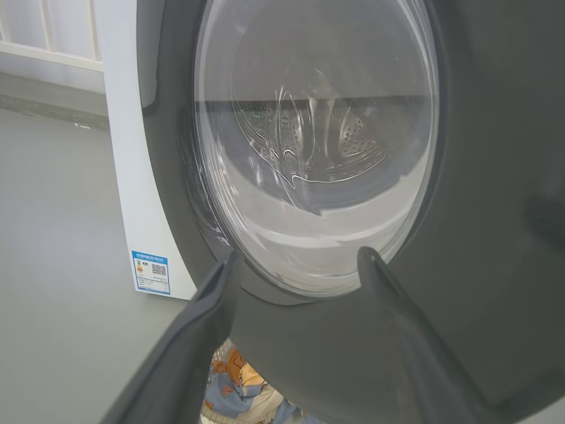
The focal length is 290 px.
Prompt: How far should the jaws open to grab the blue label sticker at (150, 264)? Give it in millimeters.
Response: Looks like 68 mm.

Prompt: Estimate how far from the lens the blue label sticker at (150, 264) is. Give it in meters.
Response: 0.551 m, roughly.

